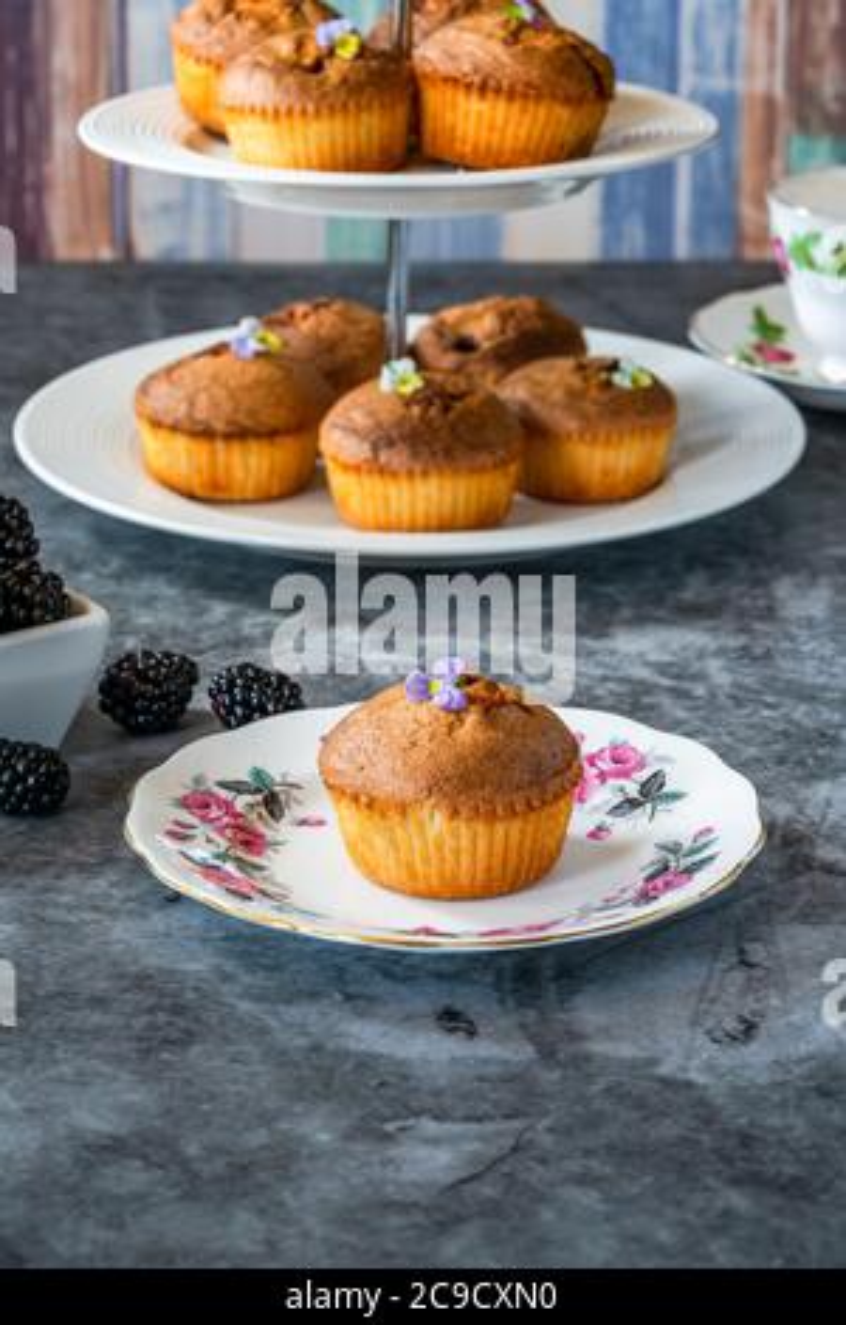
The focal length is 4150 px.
Query: real length of the lower tier plate at (308, 522) (meters)? A rough figure will do.
Result: 0.3 m.
Query: Is the floral patterned plate at (314, 889) nearer to the camera than the tiered cake stand at (311, 525), or the other way round?
Result: The floral patterned plate.
Query: Does the width of the golden brown muffin at (452, 785) exceed 0.11 m?
Result: No.
Query: With the gripper opened to 0.6 m, will the tiered cake stand at (311, 525) fit between the fingers?
Result: Yes.
